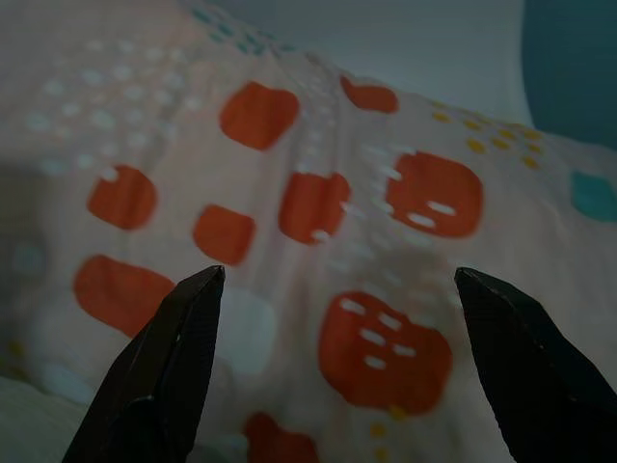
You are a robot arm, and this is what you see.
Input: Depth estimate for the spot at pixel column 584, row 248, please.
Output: around 0.276m
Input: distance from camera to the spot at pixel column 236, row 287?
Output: around 0.256m
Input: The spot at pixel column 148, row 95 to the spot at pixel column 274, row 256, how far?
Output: around 0.159m
